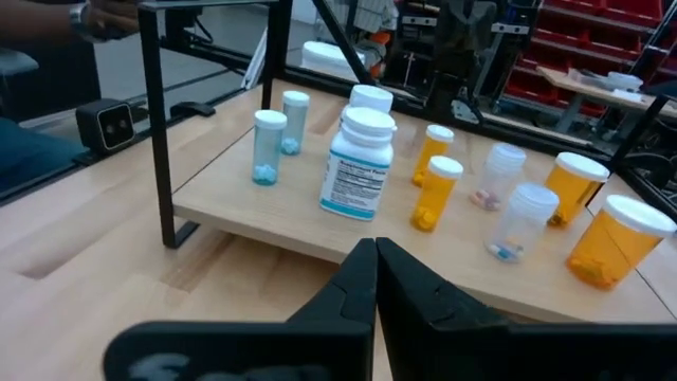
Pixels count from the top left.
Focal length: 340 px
Prompt: Suppose wrapping paper unrolled sideways across the frame reached the small pale blue bottle located at (269,120) first and the white cap located at (582,165) second. Which edge, right or left, did it start at? Return JSON.
Response: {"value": "left"}

Prompt: Shifting the small pale blue bottle located at (269,120) which way, right or left in the camera view, would widen the horizontal gap between it and the white cap located at (582,165)? Return JSON.
Response: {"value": "left"}

